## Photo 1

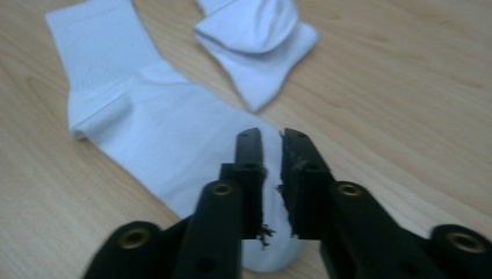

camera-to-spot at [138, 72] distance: 0.196 m.
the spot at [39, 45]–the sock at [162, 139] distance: 0.145 m.
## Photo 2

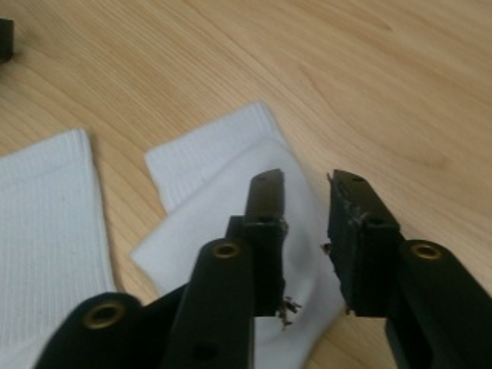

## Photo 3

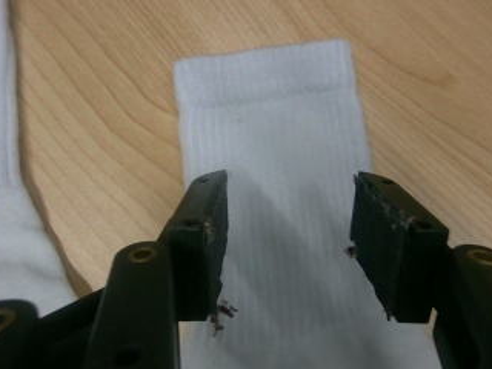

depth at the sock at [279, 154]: 0.129 m.
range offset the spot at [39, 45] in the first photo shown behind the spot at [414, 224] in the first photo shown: 0.050 m.
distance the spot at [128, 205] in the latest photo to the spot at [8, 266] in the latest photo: 0.044 m.
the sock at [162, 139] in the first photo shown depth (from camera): 0.172 m.
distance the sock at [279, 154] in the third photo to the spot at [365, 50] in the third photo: 0.060 m.
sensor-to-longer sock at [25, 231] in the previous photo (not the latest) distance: 0.178 m.
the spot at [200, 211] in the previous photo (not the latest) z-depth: 0.166 m.
